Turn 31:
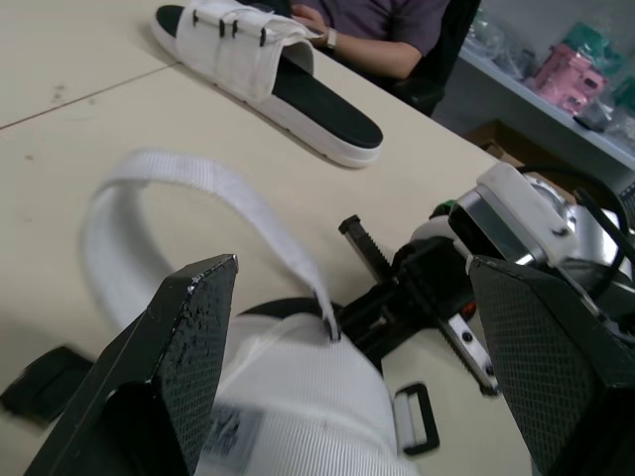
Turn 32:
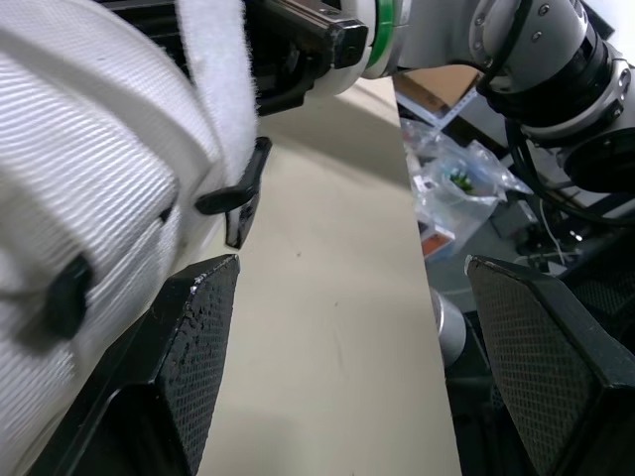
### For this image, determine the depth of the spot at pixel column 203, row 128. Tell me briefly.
Looks like 8.5 centimeters.

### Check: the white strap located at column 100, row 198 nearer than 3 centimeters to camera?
No

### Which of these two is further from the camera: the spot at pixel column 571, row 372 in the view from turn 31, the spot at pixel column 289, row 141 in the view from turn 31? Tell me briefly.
The spot at pixel column 289, row 141 in the view from turn 31 is deeper.

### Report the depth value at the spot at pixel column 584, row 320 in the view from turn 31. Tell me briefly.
I'd say 6.6 centimeters.

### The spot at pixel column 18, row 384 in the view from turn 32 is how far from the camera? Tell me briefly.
Close to 5.9 centimeters.

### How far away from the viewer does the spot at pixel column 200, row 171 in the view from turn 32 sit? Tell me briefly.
Around 8.5 centimeters.

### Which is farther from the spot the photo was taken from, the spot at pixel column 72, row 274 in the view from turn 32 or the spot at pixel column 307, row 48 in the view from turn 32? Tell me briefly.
That's the spot at pixel column 307, row 48 in the view from turn 32.

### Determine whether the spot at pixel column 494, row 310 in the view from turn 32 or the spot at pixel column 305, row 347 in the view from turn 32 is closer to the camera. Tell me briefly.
Closer: the spot at pixel column 494, row 310 in the view from turn 32

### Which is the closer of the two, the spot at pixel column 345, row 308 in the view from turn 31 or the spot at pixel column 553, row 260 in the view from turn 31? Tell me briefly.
the spot at pixel column 553, row 260 in the view from turn 31

